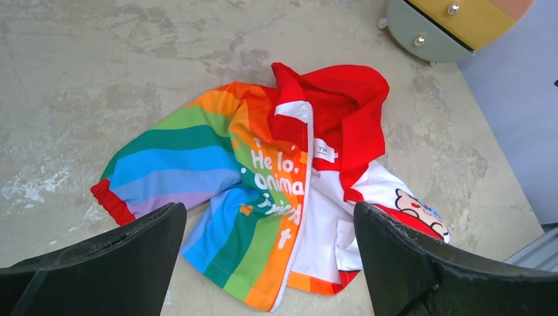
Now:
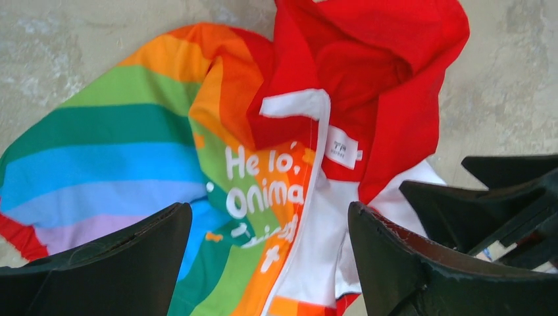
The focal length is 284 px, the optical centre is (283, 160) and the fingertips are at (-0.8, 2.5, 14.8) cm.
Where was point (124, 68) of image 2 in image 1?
[187, 107]
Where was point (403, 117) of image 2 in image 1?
[358, 130]
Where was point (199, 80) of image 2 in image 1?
[232, 114]
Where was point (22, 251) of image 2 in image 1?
[117, 218]
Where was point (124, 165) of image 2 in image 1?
[188, 161]
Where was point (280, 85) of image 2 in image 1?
[284, 99]
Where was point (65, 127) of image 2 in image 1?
[151, 139]
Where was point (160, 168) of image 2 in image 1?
[210, 162]
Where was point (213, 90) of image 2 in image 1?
[243, 114]
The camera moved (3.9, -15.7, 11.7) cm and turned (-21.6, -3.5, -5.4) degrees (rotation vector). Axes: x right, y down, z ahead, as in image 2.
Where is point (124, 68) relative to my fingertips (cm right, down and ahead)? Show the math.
Match in image 1: (187, 107)
Lens distortion: small
Corrected for the turn = (187, 107) rotated by (21.6, 3.5, 5.4) degrees = (204, -26)
Disparity in y = -26 - 68 = -94 px
Pixels from centre = -26 - 160 = -186 px
Depth = (focal length × move down - pixels from centre × move ahead) / disparity = (284 × (-15.7) - (-186) × 11.7) / (-94) = (-4458.8 - (-2176.2)) / (-94) = -2282.6 / (-94) = 24.3 cm
Right of the camera ≈ -13.8 cm
Down from the camera ≈ -8.0 cm
From the fingertips = (right, down, depth) - fingertips = (-13.8, -8.0, 24.3) - (-0.8, 2.5, 14.8) = (-13.0, -10.5, 9.5) cm
Would the fingertips close on that exact spot? no
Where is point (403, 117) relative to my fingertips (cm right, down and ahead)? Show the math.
Match in image 1: (358, 130)
Lens distortion: small
Corrected for the turn = (358, 130) rotated by (21.6, 3.5, 5.4) degrees = (396, 19)
Disparity in y = 19 - 117 = -98 px
Pixels from centre = 19 - 160 = -141 px
Depth = (focal length × move down - pixels from centre × move ahead) / disparity = (284 × (-15.7) - (-141) × 11.7) / (-98) = (-4458.8 - (-1649.7)) / (-98) = -2809.1 / (-98) = 28.7 cm
Right of the camera = (x - centre x) × depth / focal length = (403 - 283) × 28.7 / 284 = 12.1 cm
Down from the camera = (y - centre y) × depth / focal length = (117 - 160) × 28.7 / 284 = -4.3 cm
From the fingertips = (right, down, depth) - fingertips = (12.1, -4.3, 28.7) - (-0.8, 2.5, 14.8) = (12.9, -6.8, 13.9) cm
Would the fingertips close on that exact spot? no
